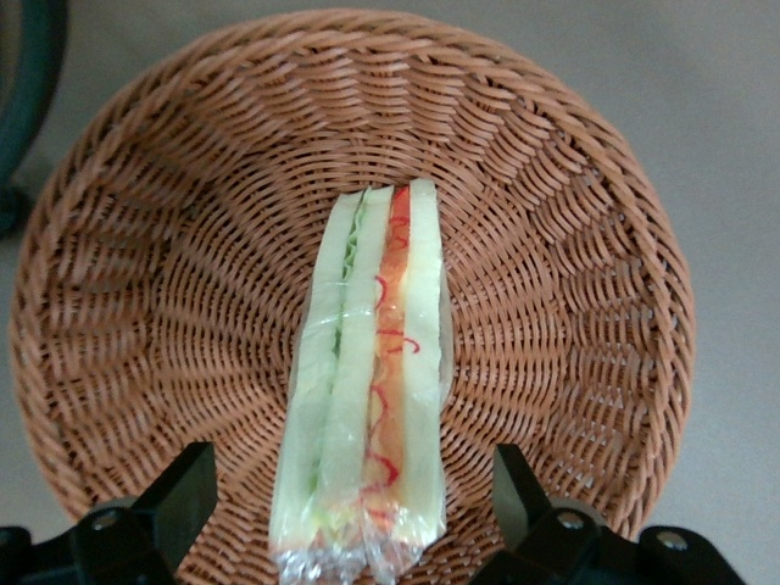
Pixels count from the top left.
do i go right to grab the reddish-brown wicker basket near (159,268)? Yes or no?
No
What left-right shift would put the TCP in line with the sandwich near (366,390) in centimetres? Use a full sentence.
With respect to the gripper tips, the lateral displacement of the sandwich near (366,390) is 0.3 centimeters right.
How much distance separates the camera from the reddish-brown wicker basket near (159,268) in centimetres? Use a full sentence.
The picture puts the reddish-brown wicker basket near (159,268) at a depth of 24.2 centimeters.
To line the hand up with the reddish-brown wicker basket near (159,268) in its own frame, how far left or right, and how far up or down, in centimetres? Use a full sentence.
The in-plane displacement from the gripper axis to the reddish-brown wicker basket near (159,268) amounts to 10.8 centimeters left and 5.4 centimeters up.
